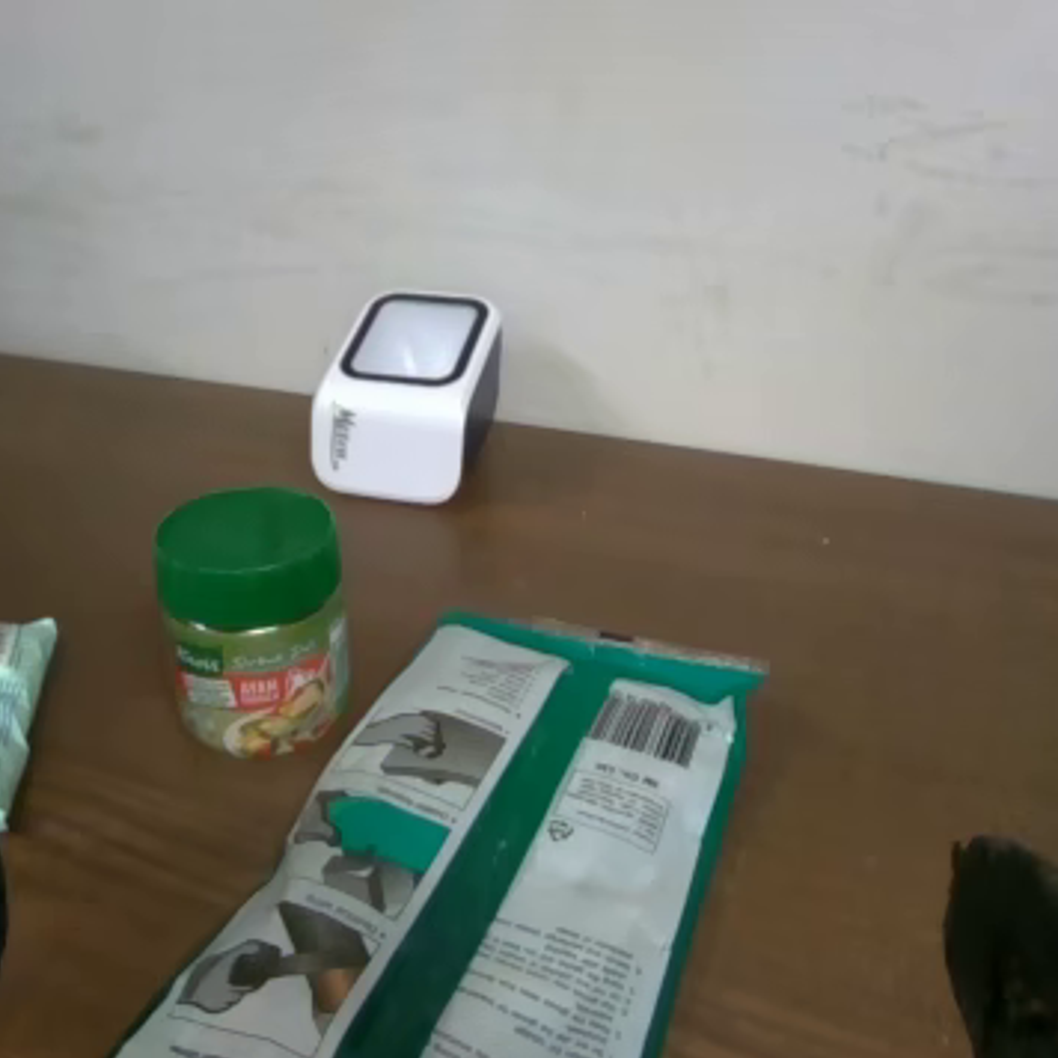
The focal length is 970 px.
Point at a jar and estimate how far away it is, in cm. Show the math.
Pixel: (245, 545)
Edges: (240, 492), (267, 755)
Size in pixels = √((267 - 240)² + (755 - 492)²) = 264 px
Actual size ≈ 9.8 cm
Distance = focal length · actual size / size in pixels = 970 · 9.8 / 264 = 36.0 cm
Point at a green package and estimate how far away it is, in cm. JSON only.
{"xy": [456, 937], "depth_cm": 27.6}
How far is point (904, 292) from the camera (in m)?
0.537
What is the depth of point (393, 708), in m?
0.357
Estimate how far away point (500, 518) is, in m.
0.538
